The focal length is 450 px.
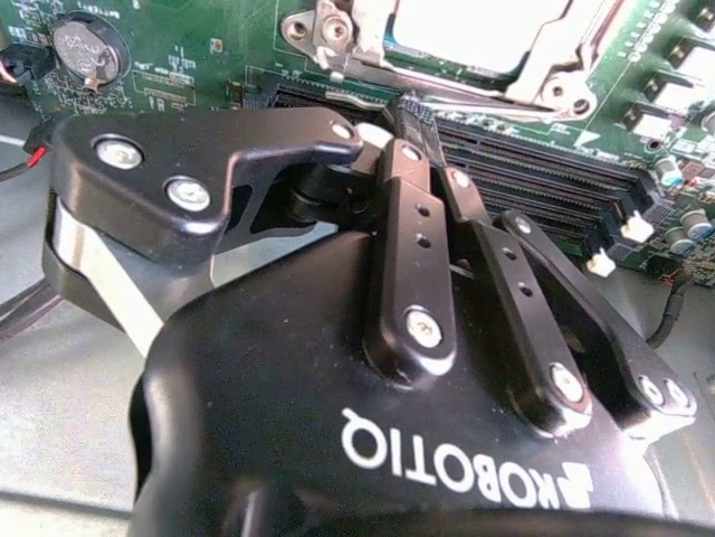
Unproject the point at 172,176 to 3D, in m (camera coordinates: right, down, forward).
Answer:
(-0.030, -0.015, 0.071)

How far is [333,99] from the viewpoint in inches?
5.78

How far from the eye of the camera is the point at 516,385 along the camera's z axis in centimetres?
6.8

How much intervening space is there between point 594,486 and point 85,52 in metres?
0.177

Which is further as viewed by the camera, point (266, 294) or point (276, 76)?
point (276, 76)

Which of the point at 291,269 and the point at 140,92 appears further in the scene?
the point at 140,92

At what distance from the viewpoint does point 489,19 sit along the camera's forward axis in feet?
0.396

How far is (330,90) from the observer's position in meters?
0.148

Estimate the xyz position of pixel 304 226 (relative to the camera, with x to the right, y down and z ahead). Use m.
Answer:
(-0.013, -0.011, 0.115)

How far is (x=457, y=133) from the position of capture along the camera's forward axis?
151mm

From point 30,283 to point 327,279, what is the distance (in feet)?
0.374

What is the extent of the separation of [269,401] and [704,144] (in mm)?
171

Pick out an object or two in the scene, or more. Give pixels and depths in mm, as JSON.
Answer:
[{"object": "shiny cpu cover", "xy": [559, 66], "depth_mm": 130}, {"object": "coin battery", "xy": [83, 50], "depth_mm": 142}]

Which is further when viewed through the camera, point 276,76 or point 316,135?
point 276,76

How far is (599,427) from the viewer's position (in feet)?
0.236

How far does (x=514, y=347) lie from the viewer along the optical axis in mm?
71

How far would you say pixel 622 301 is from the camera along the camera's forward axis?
0.186m
